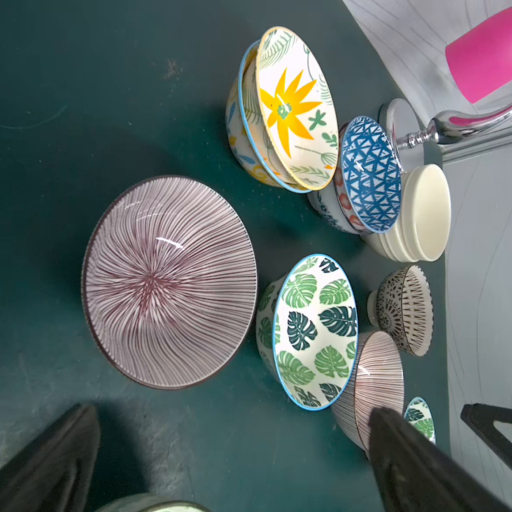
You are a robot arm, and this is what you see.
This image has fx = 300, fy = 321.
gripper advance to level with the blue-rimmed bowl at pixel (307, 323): 179 mm
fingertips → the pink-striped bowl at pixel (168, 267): 130 mm
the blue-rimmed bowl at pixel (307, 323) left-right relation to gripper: right
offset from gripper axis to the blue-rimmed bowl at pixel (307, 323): 75 mm right and 107 mm down
